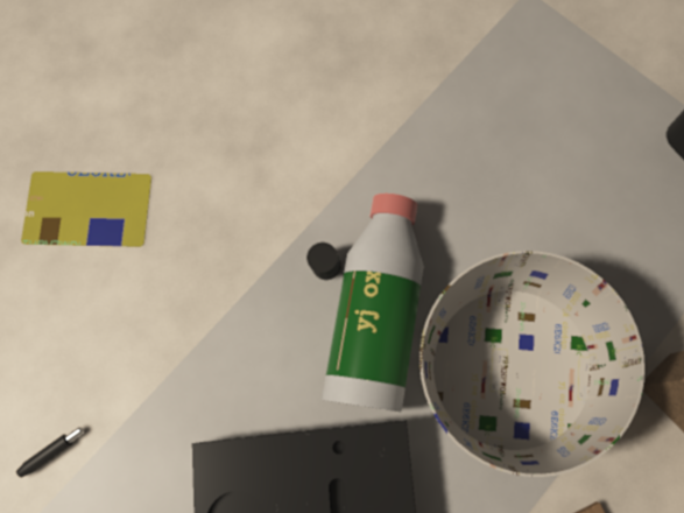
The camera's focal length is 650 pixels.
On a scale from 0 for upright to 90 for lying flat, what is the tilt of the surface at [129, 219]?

About 90°

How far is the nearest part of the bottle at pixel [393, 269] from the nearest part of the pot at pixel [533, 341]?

About 0.010 meters

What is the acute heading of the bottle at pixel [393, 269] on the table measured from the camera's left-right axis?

About 80°

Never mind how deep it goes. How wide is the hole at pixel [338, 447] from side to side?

About 0.008 meters

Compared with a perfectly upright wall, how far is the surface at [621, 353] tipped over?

About 6°

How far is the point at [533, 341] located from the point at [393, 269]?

About 0.108 meters

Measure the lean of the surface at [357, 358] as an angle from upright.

About 77°

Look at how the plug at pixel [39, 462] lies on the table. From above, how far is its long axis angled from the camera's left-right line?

About 35°

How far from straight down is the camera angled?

About 15°

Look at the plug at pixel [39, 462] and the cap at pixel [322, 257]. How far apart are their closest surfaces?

About 0.180 meters

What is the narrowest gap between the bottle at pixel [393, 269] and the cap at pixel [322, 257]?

About 0.006 meters

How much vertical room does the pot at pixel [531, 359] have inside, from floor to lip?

About 0.069 meters

